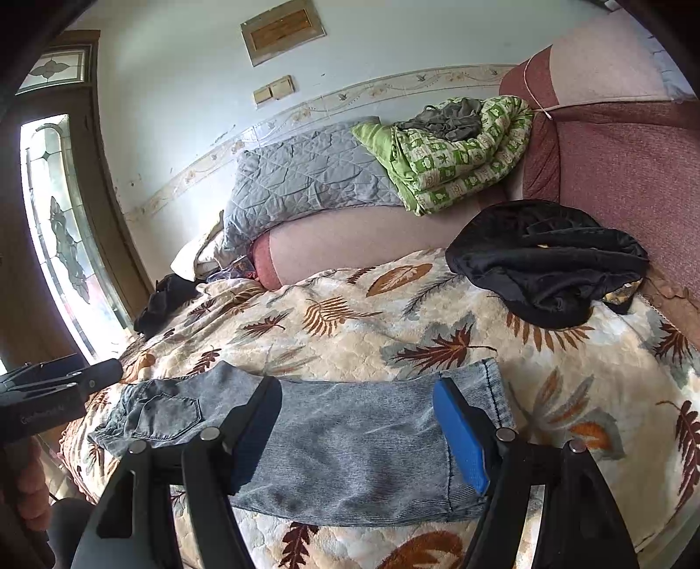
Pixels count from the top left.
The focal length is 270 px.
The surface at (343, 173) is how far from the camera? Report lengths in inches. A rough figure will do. Approx. 26 in.
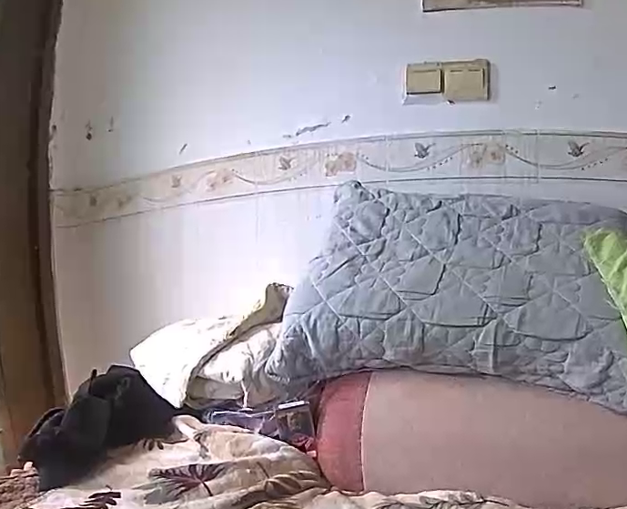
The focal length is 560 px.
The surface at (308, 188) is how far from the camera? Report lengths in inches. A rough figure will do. Approx. 48 in.
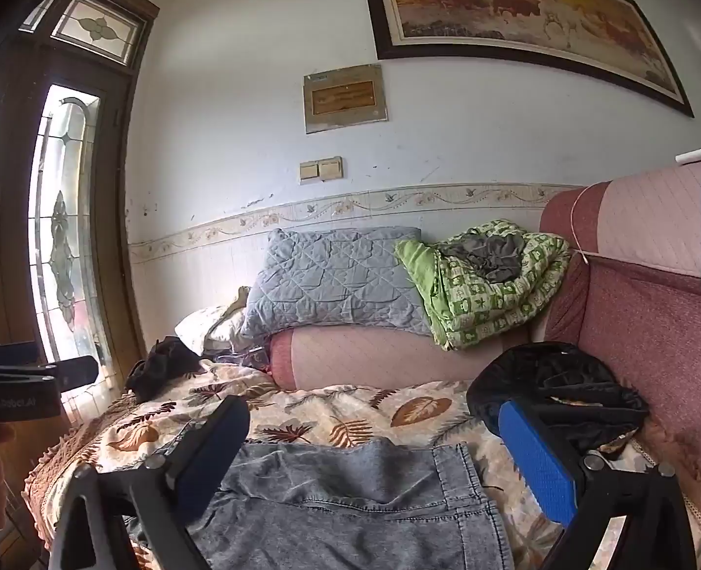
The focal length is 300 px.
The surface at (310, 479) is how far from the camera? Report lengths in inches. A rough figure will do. Approx. 16 in.
